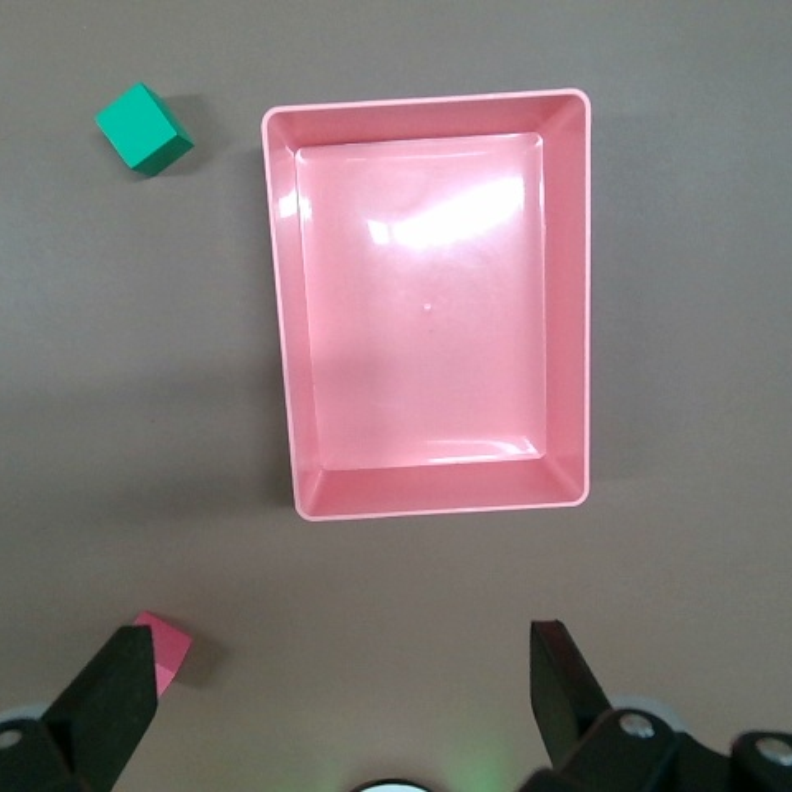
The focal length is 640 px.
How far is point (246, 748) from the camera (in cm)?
68.6
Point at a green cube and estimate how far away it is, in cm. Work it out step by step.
Position in the image: (141, 124)
Endpoints: (117, 152), (170, 110)
Span in pixels = √((170 - 117)² + (152 - 110)²) = 68 px
Actual span ≈ 5.5 cm
Distance from the camera = focal length · actual span / span in pixels = 640 · 5.5 / 68 = 51.8 cm
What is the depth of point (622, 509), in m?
0.628
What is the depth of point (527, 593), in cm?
64.7
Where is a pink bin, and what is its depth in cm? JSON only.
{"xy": [431, 218], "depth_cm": 57.1}
